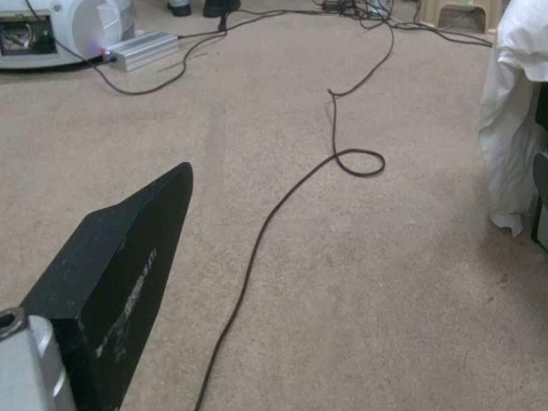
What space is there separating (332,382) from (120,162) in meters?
0.720

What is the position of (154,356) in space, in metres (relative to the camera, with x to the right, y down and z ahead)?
(-0.177, 0.170, 0.691)

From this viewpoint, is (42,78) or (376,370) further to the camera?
(42,78)

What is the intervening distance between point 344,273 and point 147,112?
2.552 ft

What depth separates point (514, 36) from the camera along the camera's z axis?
1.937 feet

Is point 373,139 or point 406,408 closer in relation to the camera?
point 406,408

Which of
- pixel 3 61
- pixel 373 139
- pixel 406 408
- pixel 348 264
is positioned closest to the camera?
pixel 406 408

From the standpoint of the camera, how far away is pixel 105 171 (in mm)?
1090

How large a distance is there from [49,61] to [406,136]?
1216 millimetres

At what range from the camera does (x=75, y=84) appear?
148.1cm

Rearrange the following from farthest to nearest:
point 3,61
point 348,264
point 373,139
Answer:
point 3,61 → point 373,139 → point 348,264

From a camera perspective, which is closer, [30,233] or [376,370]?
[376,370]

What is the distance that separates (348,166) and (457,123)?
1.272 ft

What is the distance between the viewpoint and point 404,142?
1126 mm

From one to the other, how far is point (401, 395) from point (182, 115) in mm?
910

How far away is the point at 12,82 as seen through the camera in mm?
1521

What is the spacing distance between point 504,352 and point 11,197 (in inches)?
40.54

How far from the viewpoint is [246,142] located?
1.162 m

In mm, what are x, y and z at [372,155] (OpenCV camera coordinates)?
(256, -96, 1082)

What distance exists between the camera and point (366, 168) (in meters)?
1.042

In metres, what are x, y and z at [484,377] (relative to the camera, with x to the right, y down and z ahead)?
(0.312, 0.192, 0.613)

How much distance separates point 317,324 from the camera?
713 millimetres

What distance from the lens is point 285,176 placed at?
103.2cm
